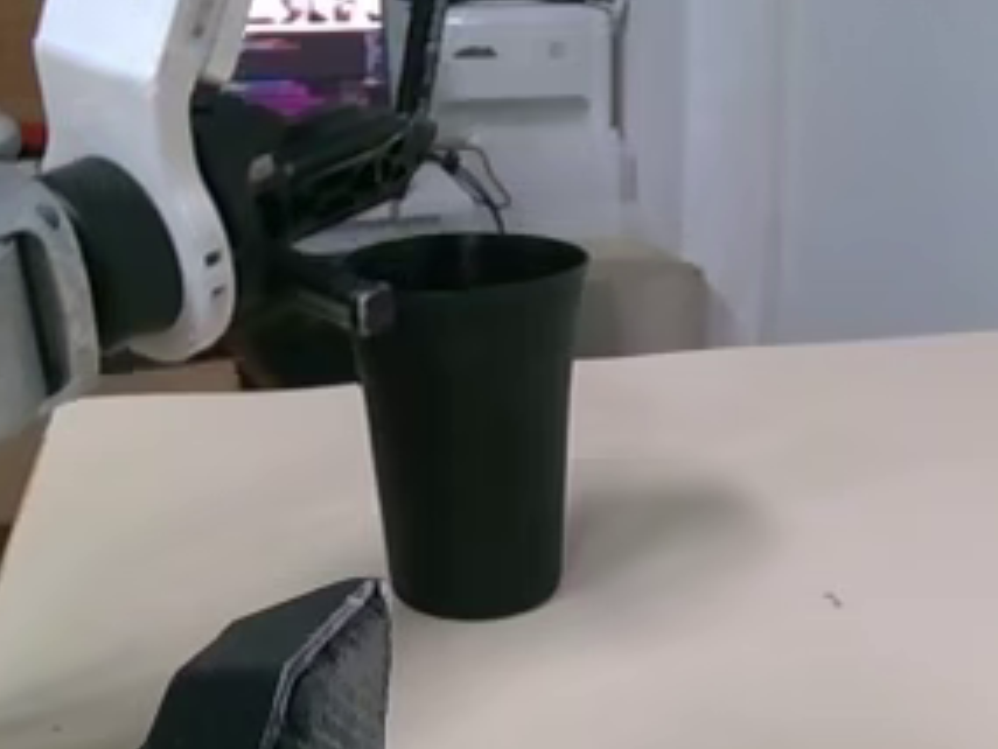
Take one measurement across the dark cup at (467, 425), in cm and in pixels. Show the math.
Real span ~ 6.6 cm
Opposite edges: (369, 425), (569, 425)
Apparent span = 569 - 369 = 200 px
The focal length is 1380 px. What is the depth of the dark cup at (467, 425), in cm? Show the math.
Distance = focal length * real span / apparent span = 1380 * 6.6 / 200 = 45.5 cm
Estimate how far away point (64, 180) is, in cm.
33.9
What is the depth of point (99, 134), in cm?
33.9
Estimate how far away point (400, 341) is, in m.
0.404
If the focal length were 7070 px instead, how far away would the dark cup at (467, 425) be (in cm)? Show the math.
Distance = focal length * real span / apparent span = 7070 * 6.6 / 200 = 233.3 cm
